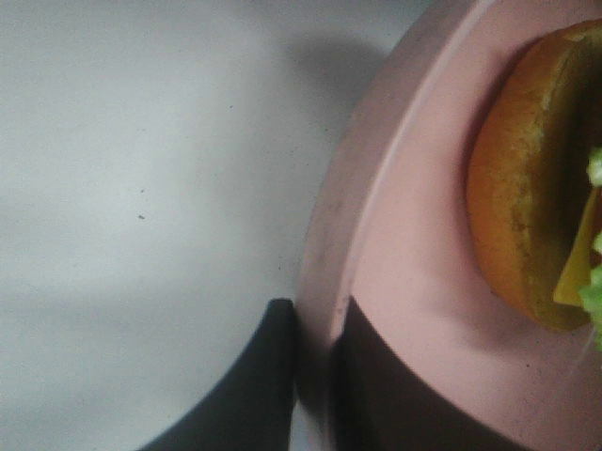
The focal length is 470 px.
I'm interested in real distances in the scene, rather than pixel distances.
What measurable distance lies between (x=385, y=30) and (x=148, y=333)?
0.173 metres

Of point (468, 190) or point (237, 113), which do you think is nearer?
point (468, 190)

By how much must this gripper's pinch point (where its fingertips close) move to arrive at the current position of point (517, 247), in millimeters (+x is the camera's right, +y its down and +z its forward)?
(66, -19, 24)

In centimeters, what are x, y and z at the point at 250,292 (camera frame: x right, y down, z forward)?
(-2.4, 4.0, 22.1)

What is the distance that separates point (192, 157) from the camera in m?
0.181

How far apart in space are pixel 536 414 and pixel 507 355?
0.084 feet

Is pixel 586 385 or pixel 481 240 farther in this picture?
pixel 586 385

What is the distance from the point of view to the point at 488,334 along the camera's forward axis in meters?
0.172

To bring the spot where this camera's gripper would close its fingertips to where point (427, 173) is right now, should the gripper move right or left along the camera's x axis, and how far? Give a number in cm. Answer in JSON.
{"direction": "right", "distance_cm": 3.8}

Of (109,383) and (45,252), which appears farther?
(109,383)

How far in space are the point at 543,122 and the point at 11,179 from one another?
0.159 meters

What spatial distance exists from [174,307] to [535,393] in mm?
145

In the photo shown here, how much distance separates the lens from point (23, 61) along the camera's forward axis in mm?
139

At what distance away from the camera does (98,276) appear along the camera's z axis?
6.78 inches

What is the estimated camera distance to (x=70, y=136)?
152 millimetres

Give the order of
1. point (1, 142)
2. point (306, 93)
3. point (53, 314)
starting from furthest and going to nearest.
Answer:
point (306, 93) > point (53, 314) > point (1, 142)

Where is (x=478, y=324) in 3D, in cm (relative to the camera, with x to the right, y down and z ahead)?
(6.3, 4.2, 16.9)

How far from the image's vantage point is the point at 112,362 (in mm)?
187

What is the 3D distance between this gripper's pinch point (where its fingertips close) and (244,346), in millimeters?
117

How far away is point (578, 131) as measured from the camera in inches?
5.52

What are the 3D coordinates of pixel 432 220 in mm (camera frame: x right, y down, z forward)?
(42, 4, 149)

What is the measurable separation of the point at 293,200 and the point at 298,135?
0.031 meters

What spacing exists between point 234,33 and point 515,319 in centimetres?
15.0

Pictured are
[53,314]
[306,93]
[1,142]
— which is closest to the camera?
[1,142]

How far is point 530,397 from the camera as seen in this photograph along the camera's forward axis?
0.179 m

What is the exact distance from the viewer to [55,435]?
18.1 centimetres

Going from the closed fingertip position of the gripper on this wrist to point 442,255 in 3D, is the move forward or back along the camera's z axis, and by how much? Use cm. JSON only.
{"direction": "forward", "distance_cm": 3.5}
